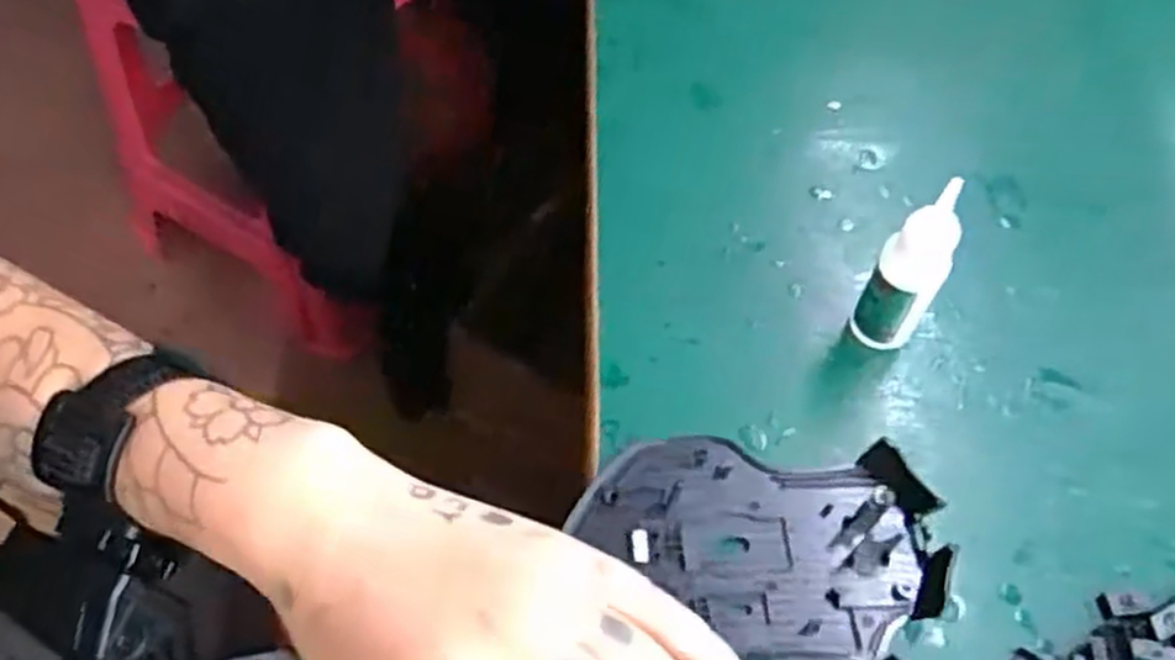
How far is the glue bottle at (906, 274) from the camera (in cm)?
31.7
